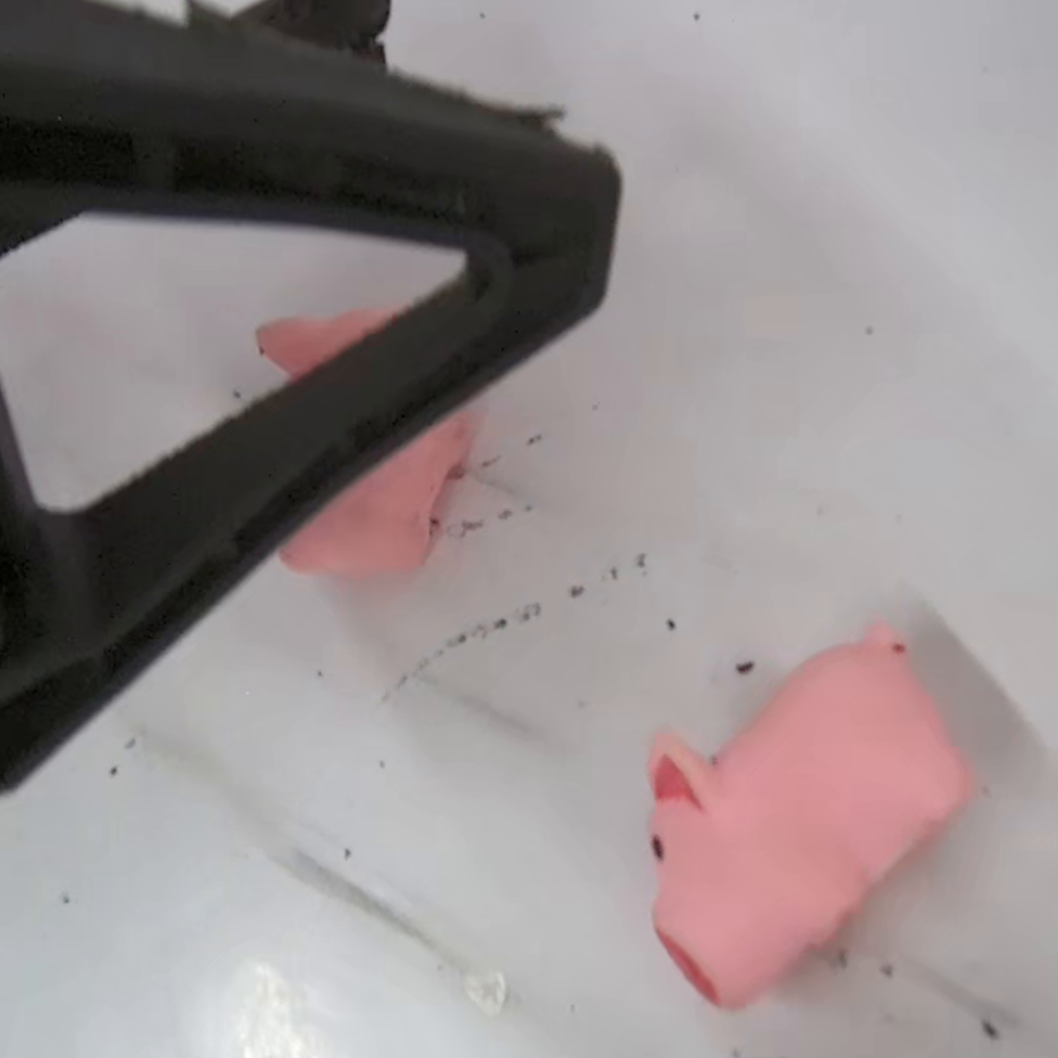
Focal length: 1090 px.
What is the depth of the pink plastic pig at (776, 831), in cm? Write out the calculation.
Actual size ≈ 4.0 cm
Endpoints: (658, 892), (951, 742)
Apparent size = √((951 - 658)² + (892 - 742)²) = 329 px
Depth = focal length · actual size / apparent size = 1090 · 4.0 / 329 = 13.3 cm
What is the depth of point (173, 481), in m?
0.10
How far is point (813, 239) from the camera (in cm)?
18.2
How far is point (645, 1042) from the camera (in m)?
0.16
